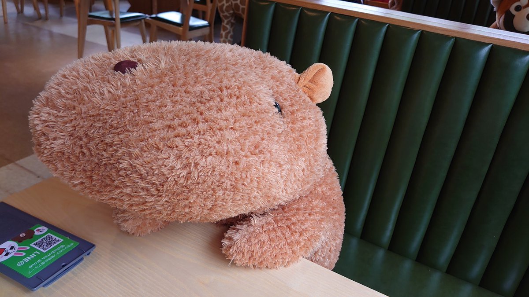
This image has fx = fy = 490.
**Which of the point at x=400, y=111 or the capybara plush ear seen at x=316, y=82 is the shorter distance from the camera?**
capybara plush ear seen at x=316, y=82

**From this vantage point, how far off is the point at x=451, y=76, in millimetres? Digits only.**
1263

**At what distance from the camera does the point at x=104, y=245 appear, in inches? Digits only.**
38.7

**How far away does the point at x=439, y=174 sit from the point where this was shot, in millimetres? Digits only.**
1335

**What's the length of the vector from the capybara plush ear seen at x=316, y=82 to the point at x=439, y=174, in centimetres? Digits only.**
55.8

